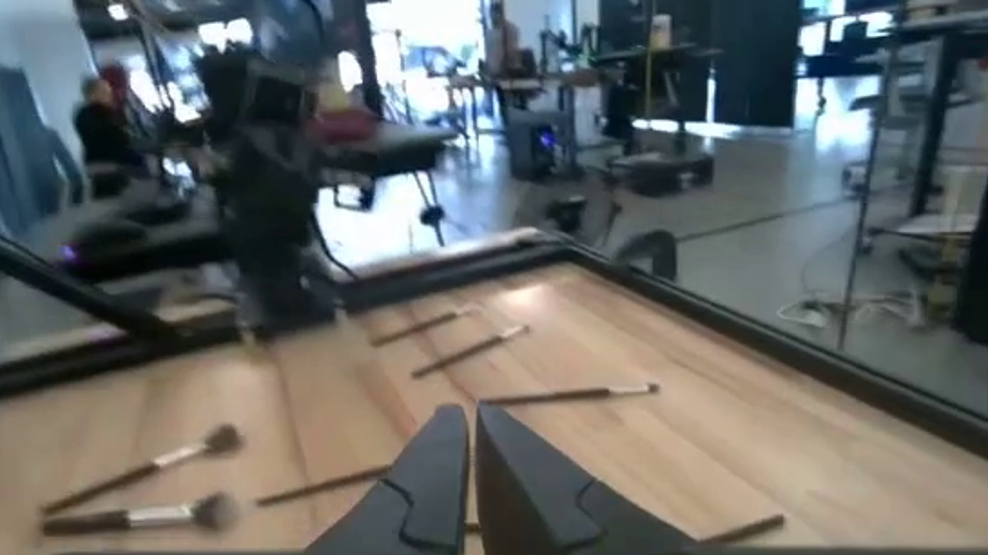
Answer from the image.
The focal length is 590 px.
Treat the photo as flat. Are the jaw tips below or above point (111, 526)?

above

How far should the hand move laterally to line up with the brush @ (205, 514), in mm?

left: 152 millimeters

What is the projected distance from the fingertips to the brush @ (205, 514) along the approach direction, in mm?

230 millimeters

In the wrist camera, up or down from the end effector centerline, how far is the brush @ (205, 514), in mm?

down: 199 millimeters

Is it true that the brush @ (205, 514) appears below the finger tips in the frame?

yes

